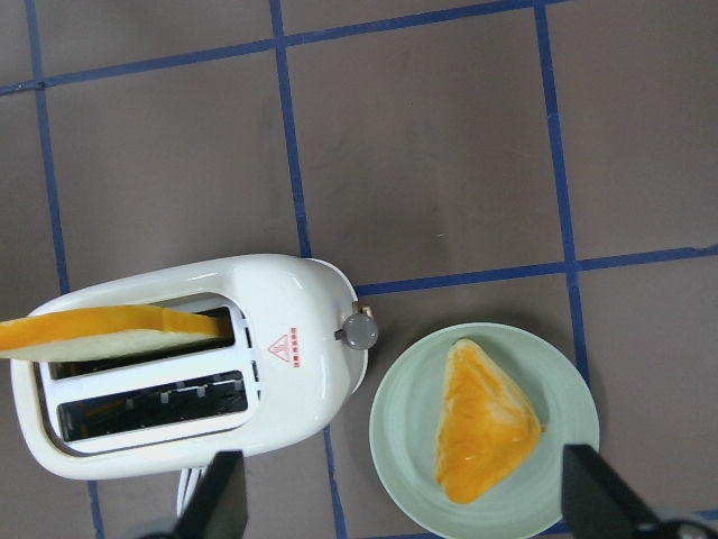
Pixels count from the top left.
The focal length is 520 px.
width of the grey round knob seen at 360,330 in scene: 2.4 cm.
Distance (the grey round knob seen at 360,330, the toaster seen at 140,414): 18.1 cm.
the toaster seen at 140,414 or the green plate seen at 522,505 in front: The toaster.
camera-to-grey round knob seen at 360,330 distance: 34.3 cm.
